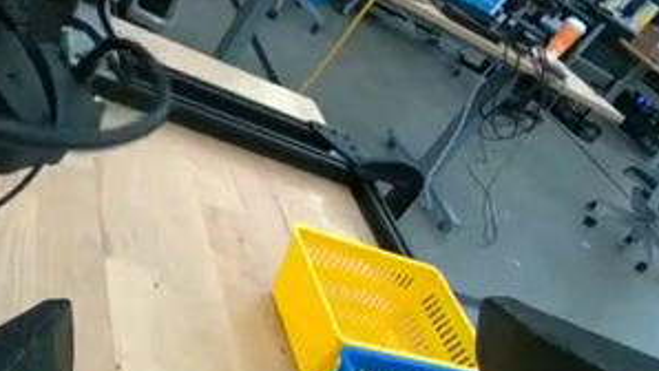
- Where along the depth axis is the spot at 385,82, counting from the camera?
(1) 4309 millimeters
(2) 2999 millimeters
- (1) 4309 millimeters
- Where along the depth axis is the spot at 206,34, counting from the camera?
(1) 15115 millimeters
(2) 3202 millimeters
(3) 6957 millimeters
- (2) 3202 millimeters
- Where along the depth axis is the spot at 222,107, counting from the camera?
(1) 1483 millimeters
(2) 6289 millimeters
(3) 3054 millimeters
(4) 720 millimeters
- (4) 720 millimeters
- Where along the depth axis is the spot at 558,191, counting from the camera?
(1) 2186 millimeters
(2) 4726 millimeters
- (2) 4726 millimeters
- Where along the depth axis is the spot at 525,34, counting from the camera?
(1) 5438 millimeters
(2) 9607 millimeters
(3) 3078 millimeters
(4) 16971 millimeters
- (3) 3078 millimeters
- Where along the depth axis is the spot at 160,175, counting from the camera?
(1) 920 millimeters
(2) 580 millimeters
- (2) 580 millimeters
